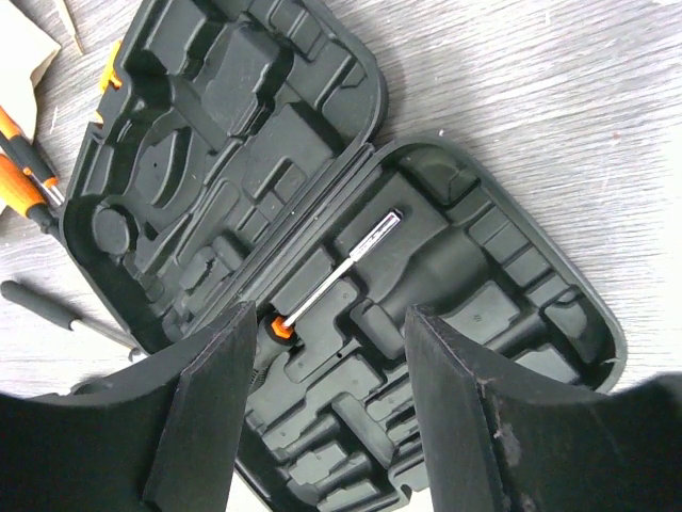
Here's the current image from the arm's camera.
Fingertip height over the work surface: 9cm.
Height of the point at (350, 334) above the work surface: 2cm.
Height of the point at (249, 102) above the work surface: 3cm.
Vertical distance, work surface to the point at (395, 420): 2cm.
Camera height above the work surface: 22cm.
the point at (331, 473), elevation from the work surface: 2cm.
